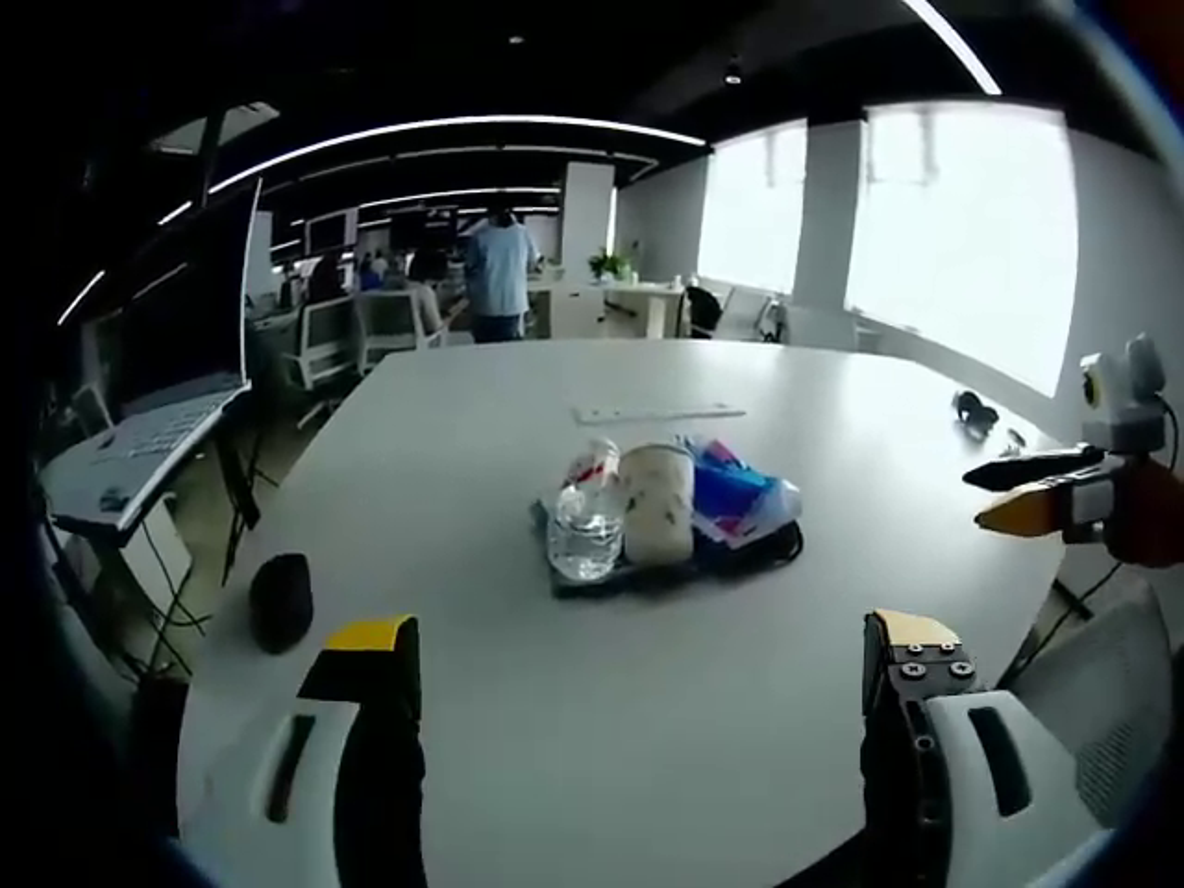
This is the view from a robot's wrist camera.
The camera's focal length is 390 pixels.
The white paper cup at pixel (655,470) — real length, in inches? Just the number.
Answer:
3.7
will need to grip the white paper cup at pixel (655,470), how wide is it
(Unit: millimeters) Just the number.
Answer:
50
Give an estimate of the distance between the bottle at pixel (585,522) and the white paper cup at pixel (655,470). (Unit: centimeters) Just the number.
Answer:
6.9
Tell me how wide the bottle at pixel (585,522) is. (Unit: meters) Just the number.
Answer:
0.058
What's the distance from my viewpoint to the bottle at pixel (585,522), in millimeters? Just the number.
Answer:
307
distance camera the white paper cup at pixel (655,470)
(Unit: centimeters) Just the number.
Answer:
30.5
